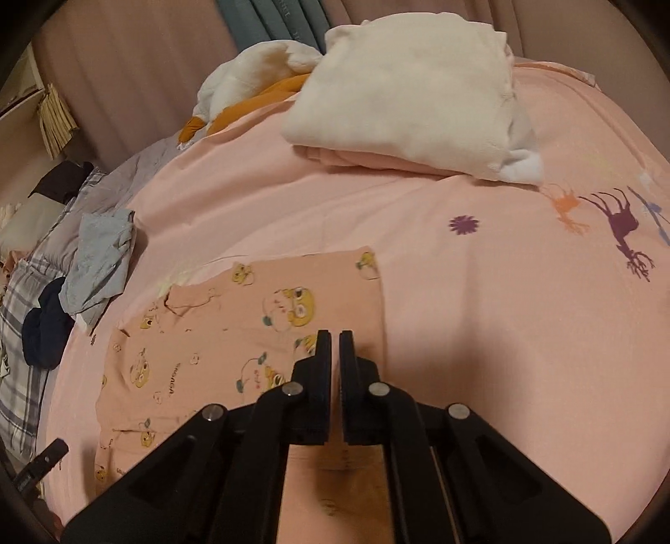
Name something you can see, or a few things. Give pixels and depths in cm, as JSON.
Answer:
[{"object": "garment", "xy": [209, 356], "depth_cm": 19.7}]

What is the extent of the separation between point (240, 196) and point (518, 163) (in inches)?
14.24

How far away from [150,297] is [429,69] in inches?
17.83

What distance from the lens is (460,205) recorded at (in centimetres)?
20.8

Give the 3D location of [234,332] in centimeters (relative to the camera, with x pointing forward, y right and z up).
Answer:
(20.6, -8.8, -5.1)

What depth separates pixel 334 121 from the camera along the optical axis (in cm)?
24.2

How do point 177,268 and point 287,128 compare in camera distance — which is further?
point 177,268

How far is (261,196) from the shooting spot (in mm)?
347

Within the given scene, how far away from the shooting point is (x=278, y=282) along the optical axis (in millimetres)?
221

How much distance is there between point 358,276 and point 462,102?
19.4cm

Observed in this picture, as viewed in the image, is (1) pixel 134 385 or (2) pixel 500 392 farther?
(1) pixel 134 385

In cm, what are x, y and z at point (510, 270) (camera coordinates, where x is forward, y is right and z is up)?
(15.6, 12.6, 0.3)

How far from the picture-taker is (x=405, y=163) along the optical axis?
248 mm

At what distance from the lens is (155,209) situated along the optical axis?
15.05 inches

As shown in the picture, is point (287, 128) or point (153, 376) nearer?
point (153, 376)

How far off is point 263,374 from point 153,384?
135 mm

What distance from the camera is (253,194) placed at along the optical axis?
350 mm

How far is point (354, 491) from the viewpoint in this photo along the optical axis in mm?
104
